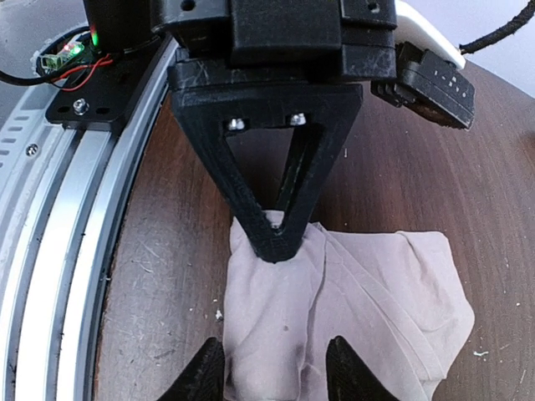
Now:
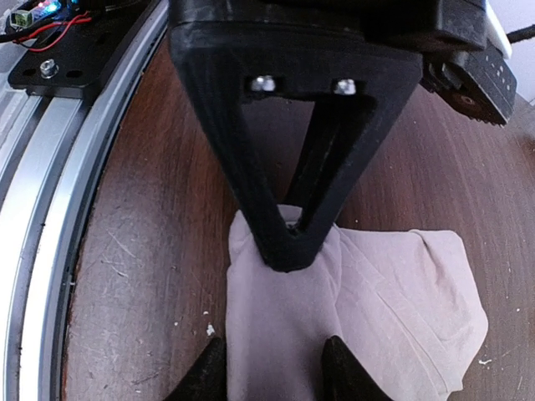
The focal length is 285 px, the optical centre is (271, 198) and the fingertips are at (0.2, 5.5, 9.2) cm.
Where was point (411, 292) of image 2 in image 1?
[394, 286]
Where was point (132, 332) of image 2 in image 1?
[155, 316]
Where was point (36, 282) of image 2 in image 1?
[77, 281]
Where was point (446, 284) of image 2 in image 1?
[429, 279]
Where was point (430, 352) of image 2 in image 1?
[411, 340]
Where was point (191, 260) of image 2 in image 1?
[204, 258]
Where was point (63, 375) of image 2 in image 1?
[98, 353]
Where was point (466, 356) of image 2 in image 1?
[453, 347]
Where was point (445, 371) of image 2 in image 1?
[426, 358]
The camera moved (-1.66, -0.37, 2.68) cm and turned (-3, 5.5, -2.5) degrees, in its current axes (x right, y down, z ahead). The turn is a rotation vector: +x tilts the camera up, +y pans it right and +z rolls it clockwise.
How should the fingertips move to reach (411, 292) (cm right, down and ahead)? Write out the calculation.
Match in image 1: (394, 286)
Lens distortion: too large to triangulate
Estimated depth ≈ 12.7 cm
Right of the camera ≈ 7.1 cm
Down from the camera ≈ 4.8 cm
From the fingertips = (right, down, depth) - fingertips = (7.1, 4.8, 12.7) - (0.2, 5.5, 9.2) = (6.9, -0.7, 3.5) cm
Between the fingers? no
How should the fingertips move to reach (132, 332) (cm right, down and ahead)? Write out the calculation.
Match in image 1: (155, 316)
Lens distortion: too large to triangulate
Estimated depth ≈ 9.5 cm
Right of the camera ≈ -5.5 cm
Down from the camera ≈ 5.3 cm
From the fingertips = (right, down, depth) - fingertips = (-5.5, 5.3, 9.5) - (0.2, 5.5, 9.2) = (-5.7, -0.2, 0.3) cm
Between the fingers? no
